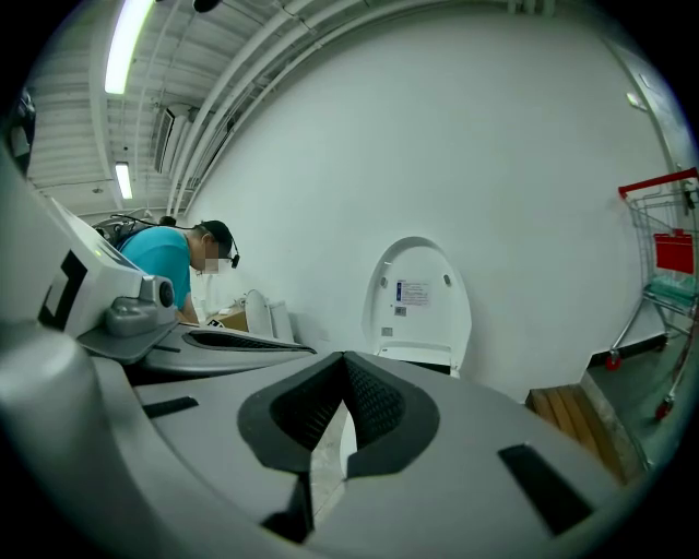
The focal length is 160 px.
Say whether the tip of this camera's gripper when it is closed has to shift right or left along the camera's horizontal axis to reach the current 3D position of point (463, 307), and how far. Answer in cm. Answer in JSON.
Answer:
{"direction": "right", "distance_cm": 42.4}

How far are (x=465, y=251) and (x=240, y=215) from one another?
194.3 cm

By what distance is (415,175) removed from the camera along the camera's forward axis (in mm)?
673

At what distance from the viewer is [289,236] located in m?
1.158

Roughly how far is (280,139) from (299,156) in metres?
0.374

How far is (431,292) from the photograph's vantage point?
63.6 centimetres

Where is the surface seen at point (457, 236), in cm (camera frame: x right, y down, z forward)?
(46.6, -15.6, 62.4)

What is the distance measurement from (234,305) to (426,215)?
1.730 m

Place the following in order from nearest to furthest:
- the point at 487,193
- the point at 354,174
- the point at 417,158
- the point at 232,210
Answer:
the point at 487,193 → the point at 417,158 → the point at 354,174 → the point at 232,210

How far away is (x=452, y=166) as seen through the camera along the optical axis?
58.2 cm

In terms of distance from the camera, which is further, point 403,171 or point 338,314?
point 338,314

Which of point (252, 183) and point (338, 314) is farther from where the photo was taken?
point (252, 183)

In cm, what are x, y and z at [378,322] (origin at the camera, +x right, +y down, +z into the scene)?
(14.1, 22.6, 73.2)

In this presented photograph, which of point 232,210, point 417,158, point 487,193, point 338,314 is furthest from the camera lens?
point 232,210

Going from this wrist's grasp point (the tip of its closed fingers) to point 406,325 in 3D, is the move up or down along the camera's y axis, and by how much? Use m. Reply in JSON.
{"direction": "down", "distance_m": 0.175}

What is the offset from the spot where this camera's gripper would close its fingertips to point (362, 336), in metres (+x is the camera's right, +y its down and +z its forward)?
(0.093, 0.328, 0.845)

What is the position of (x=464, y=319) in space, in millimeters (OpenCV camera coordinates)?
(417, 165, 508)

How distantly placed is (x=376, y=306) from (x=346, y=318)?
0.309 m

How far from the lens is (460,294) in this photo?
545 millimetres

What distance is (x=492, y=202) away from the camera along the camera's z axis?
0.526 metres

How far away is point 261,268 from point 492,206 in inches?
65.01

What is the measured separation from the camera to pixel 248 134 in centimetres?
134.4

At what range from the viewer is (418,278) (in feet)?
2.181

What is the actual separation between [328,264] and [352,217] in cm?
31.5

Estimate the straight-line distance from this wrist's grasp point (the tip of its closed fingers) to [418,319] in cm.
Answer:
64.4

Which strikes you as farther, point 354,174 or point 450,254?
point 354,174

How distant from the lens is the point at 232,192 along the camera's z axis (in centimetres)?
159.4
